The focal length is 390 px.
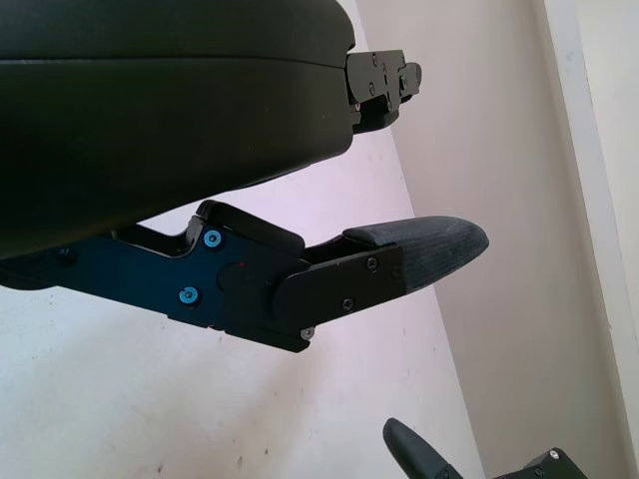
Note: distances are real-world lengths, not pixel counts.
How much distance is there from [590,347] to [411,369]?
357mm

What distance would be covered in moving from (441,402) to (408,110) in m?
0.480

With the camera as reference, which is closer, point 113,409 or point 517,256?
point 113,409

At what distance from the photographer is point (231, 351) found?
264 millimetres

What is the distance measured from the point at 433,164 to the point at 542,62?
0.685ft

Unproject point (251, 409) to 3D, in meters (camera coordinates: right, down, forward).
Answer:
(-0.047, 0.120, 0.270)

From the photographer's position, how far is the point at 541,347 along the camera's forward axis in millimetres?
691

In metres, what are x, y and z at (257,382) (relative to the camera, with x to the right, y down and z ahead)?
(-0.044, 0.105, 0.280)

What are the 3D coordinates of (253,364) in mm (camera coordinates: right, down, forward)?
(-47, 92, 280)

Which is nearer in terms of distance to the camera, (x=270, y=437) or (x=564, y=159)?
(x=270, y=437)

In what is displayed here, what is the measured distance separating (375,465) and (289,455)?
0.508 ft

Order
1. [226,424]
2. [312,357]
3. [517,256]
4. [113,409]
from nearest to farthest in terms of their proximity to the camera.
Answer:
[113,409], [226,424], [312,357], [517,256]

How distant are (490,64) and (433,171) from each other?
0.180 m

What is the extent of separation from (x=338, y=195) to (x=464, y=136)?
296mm

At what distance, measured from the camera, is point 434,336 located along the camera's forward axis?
65.4cm

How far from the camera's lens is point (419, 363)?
1.869 feet

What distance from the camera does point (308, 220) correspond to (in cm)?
38.7

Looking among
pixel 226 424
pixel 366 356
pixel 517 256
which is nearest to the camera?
pixel 226 424

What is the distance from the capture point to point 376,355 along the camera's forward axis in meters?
0.455

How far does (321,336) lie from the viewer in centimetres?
36.2

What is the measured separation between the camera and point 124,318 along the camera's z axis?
0.676 feet

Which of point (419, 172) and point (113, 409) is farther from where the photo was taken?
point (419, 172)

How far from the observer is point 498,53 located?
57.8cm
